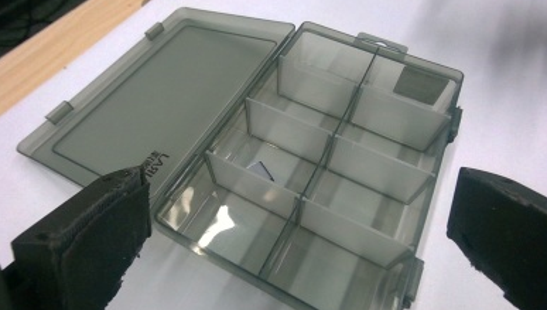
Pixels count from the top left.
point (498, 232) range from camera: 0.076 m
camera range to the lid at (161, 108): 0.255 m
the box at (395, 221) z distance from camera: 0.206 m
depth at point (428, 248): 0.198 m
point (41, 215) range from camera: 0.206 m
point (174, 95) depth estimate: 0.263 m
